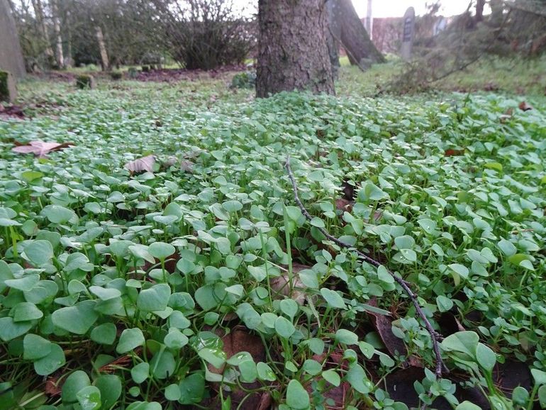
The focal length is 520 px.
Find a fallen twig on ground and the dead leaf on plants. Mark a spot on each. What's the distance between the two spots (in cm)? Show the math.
Fallen twig on ground: pixel (376, 264), depth ≈ 37.0 cm
Dead leaf on plants: pixel (391, 338), depth ≈ 34.3 cm
Difference across the image ≈ 4.6 cm
Depth difference = 37.0 − 34.3 = 2.7 cm
Distance = √(difference across the image² + depth difference²) = √(4.6² + 2.7²) = 5.3 cm
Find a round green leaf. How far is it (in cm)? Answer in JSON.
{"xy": [76, 317], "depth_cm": 27.3}
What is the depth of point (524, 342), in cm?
34.1
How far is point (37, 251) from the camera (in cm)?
30.4
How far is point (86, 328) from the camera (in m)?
0.27
